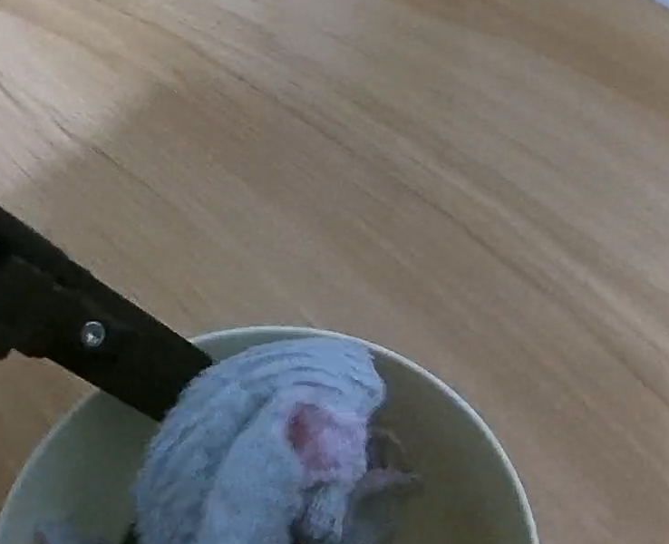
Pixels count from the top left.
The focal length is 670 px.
distance from camera to point (179, 66)	320 millimeters.
depth of point (31, 29)	368 millimeters.
camera range to point (276, 157)	275 millimeters.
Distance (point (276, 157), point (668, 158))	168 millimeters.
point (628, 326) to point (664, 231) dist	50 millimeters.
depth to point (628, 326)	217 millimeters.
distance from camera to point (668, 158)	264 millimeters.
